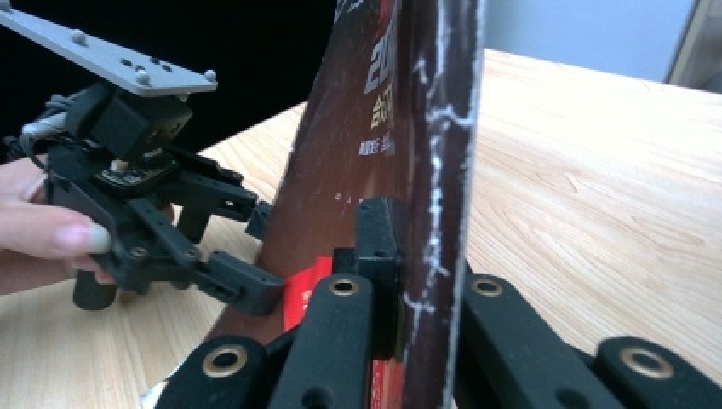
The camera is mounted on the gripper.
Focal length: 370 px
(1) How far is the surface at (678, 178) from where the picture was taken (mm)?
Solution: 254 mm
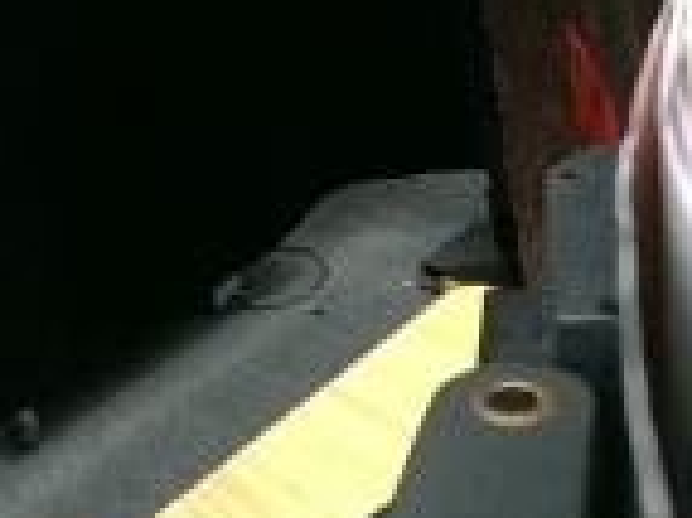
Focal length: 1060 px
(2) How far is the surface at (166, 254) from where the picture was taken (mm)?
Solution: 1775 mm
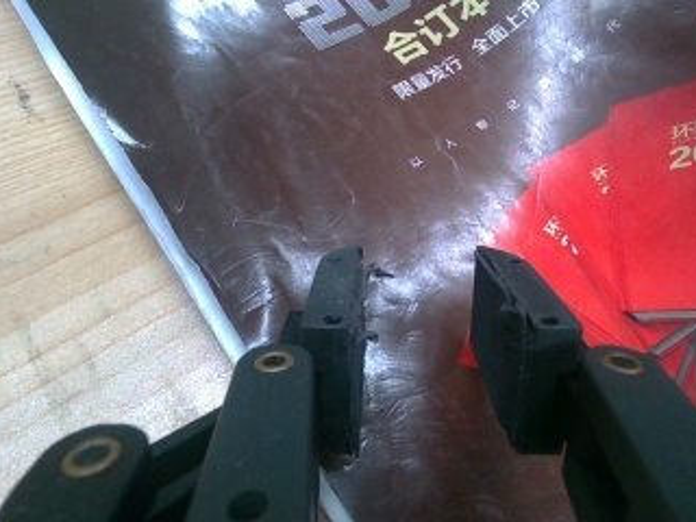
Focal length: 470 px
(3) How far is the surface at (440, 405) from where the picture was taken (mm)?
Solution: 94 mm
